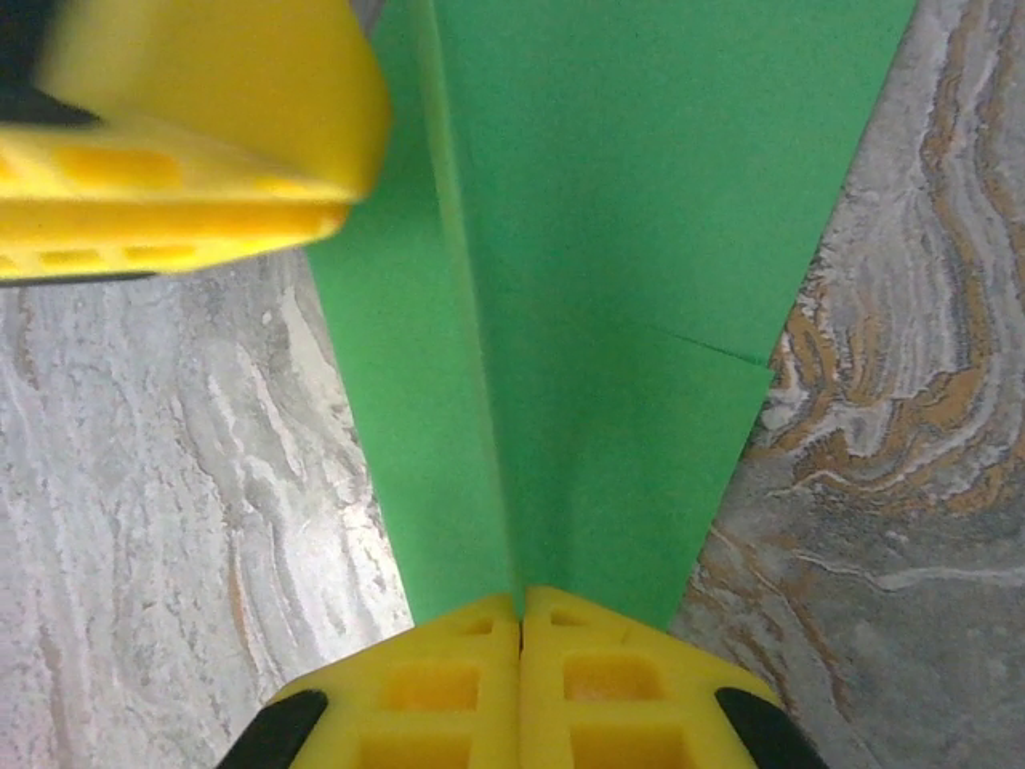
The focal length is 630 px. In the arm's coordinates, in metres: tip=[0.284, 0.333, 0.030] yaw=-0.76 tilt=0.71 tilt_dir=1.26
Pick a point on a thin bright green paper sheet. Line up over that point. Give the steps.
Thin bright green paper sheet: pixel (564, 279)
Spot straight below the gripper: (546, 608)
Gap right in the picture ≈ 0.006 m
Gap up in the picture ≈ 0.056 m
Picture right, in the arm's axes = (cos(yaw), sin(yaw)) = (cos(-0.76), sin(-0.76)) = (0.725, -0.689)
Picture up, in the arm's axes = (-sin(yaw), cos(yaw)) = (0.689, 0.725)
Move = gap right × picture right + gap up × picture up = 0.006 × (0.725, -0.689) + 0.056 × (0.689, 0.725) = (0.043, 0.036) m
New position = tip + move = (0.284, 0.333) + (0.043, 0.036) = (0.327, 0.369) m
Distance to move = √(0.043² + 0.036²) = 0.056 m
Lined up already (within 0.02 m)? 0.056 ≥ 0.02, so no
